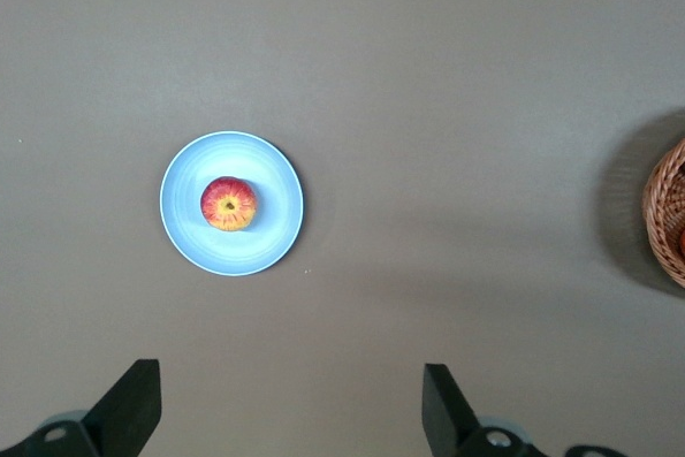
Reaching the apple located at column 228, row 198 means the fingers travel 4.1 inches left, 2.2 inches up and 15.8 inches forward.
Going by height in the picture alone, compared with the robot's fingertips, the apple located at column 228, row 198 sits higher.
